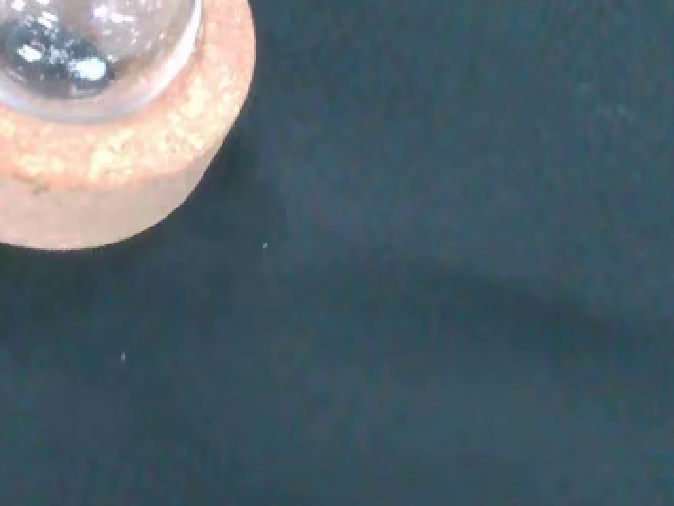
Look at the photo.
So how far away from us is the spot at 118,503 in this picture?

22.0 cm.

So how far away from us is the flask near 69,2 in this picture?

20.6 cm.

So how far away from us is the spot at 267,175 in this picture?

26.4 cm.

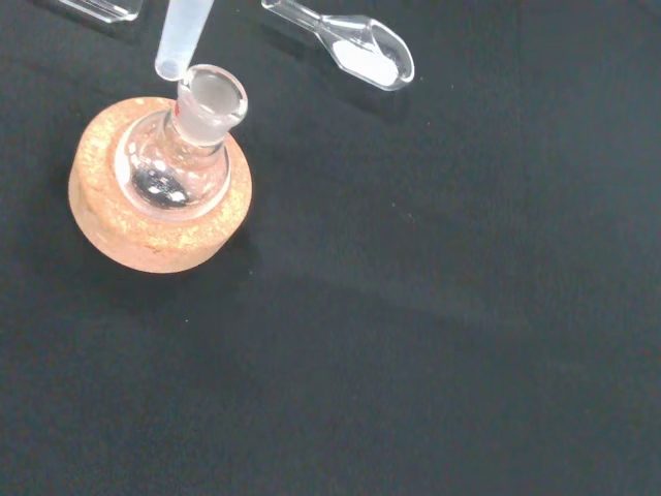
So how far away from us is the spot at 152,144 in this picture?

26.4 cm.

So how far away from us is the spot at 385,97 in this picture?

41.5 cm.

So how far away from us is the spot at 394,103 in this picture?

41.6 cm.

